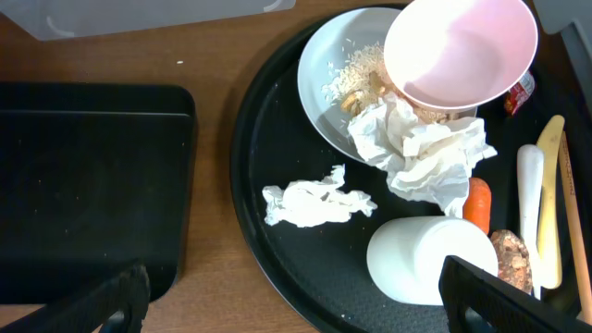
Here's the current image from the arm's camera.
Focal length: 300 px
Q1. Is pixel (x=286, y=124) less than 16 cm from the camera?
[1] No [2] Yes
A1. 1

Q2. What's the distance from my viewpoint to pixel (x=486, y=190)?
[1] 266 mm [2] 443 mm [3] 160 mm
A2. 1

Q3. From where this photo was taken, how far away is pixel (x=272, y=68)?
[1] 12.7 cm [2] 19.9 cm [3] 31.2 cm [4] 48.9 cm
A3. 3

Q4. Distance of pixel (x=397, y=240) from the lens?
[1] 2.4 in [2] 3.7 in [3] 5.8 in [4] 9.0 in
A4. 4

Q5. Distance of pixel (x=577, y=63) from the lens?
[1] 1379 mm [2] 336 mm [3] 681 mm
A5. 2

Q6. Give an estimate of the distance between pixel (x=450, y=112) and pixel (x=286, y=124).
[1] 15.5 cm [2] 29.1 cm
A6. 1

